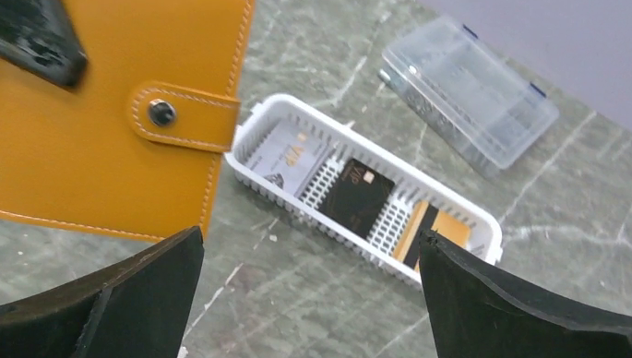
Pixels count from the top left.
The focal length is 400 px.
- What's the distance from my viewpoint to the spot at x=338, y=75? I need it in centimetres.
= 50.4
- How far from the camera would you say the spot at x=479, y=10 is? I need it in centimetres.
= 58.2
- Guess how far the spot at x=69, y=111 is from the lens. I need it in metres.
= 0.145
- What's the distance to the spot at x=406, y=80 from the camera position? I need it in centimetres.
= 48.4
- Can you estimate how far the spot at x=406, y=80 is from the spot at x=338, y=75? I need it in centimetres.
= 8.5
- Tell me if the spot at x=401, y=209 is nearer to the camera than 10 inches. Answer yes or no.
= no
